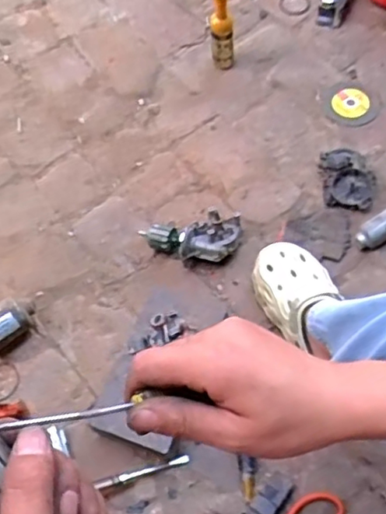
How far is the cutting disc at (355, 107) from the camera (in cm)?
106.7
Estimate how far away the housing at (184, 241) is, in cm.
94.2
